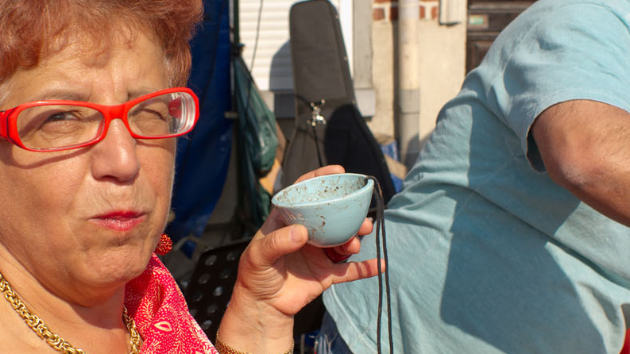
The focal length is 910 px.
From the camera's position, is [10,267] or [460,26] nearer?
[10,267]

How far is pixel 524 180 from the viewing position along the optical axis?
6.94ft

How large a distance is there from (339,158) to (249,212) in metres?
0.72

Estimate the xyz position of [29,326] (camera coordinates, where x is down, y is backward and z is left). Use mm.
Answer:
(292, -1769, 556)

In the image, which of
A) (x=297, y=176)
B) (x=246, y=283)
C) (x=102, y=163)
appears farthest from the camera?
(x=297, y=176)

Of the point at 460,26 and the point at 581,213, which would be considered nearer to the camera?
the point at 581,213

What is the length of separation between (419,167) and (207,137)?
321 cm

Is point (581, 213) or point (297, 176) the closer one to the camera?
point (581, 213)

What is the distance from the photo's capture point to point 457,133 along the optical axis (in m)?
2.23

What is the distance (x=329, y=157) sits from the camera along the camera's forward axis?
515cm

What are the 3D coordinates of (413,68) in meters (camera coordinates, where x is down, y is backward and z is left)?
(-0.67, -5.65, -0.61)

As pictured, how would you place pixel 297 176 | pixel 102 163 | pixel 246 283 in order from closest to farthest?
pixel 102 163
pixel 246 283
pixel 297 176

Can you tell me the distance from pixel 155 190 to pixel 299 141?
3533 millimetres

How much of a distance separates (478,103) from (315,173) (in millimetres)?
459

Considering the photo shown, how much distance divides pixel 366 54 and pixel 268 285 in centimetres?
396

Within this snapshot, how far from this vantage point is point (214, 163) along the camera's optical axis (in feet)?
18.0

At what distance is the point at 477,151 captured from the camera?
2.18m

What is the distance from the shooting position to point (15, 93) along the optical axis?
5.23 ft

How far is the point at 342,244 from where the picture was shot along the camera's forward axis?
192 centimetres

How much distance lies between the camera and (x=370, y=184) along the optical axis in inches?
71.2

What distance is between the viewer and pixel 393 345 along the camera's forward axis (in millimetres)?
2321

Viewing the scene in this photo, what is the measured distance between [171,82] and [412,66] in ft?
13.1

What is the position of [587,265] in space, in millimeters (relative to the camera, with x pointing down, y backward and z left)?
(204, -2162, -630)
